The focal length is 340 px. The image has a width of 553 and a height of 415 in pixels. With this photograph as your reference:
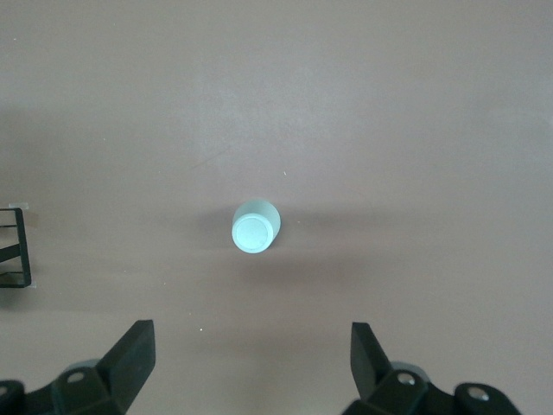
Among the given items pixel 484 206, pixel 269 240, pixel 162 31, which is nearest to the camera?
pixel 269 240

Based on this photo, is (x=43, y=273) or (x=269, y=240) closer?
(x=269, y=240)

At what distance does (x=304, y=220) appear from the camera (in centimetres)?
53.6

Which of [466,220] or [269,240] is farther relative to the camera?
[466,220]

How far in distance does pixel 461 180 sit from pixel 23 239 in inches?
28.02

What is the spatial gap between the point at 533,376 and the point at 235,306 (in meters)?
0.53

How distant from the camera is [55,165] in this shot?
0.53 metres

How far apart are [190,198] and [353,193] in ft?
0.85

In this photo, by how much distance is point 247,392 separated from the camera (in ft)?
1.91

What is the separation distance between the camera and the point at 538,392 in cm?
57.7

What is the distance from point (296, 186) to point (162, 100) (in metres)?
0.24

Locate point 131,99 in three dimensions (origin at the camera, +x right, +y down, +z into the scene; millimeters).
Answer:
(-225, -167, 510)

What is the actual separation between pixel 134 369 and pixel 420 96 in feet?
1.71

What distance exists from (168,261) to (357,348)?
0.46 metres

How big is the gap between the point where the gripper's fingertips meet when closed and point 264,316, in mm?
415

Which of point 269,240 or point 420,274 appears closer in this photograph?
point 269,240

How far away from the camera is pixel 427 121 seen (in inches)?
20.15

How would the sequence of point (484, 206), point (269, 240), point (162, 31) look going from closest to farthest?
point (269, 240) → point (162, 31) → point (484, 206)

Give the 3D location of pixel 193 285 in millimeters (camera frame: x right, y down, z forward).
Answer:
(-142, 127, 553)

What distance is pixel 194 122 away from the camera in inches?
20.24

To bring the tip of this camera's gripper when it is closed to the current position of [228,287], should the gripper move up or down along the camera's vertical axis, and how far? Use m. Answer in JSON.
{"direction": "down", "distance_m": 0.070}

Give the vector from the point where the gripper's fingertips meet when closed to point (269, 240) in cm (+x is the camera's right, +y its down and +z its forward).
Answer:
(-0.2, -1.6, 29.5)

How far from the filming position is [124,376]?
0.12 metres

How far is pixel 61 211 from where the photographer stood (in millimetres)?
536

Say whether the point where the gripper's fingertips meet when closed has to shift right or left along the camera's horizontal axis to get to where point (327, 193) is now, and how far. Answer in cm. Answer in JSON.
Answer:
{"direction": "right", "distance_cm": 8.8}

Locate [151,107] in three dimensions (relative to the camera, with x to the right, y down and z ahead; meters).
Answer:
(-0.195, -0.155, 0.511)

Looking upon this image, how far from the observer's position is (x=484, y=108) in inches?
20.02
